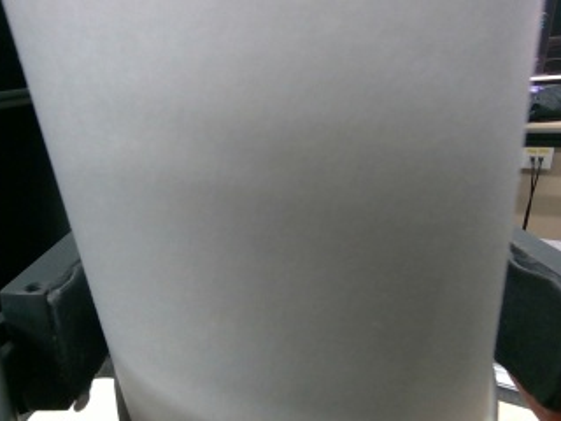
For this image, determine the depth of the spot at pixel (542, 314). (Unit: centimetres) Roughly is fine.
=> 7 centimetres
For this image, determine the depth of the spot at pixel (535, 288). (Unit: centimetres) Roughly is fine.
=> 7 centimetres
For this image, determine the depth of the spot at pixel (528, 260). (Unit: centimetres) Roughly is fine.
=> 7 centimetres
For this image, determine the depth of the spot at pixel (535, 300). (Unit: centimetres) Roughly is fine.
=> 7 centimetres
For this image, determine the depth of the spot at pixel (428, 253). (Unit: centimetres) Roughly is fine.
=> 5 centimetres
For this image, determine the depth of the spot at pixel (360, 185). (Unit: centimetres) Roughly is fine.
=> 4 centimetres
